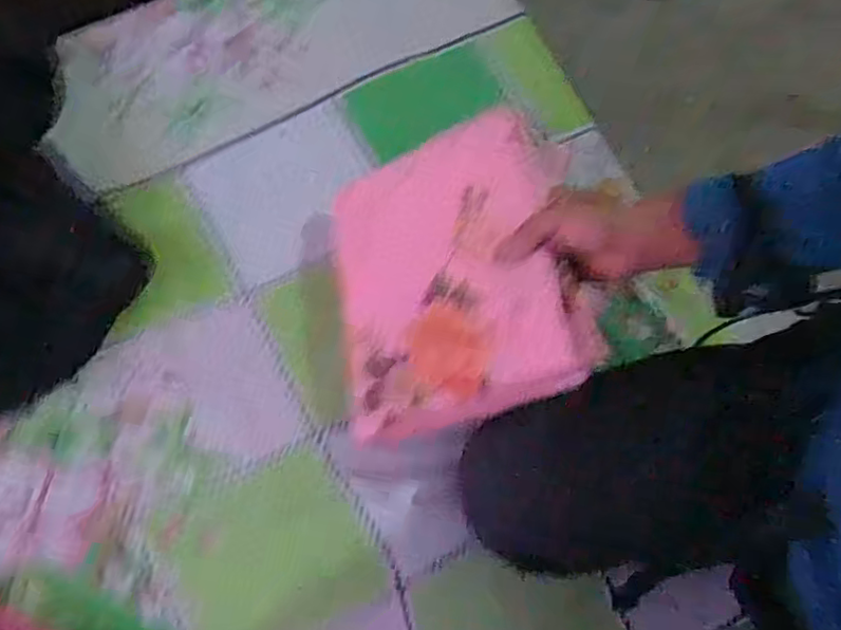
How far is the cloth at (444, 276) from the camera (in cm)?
62.6
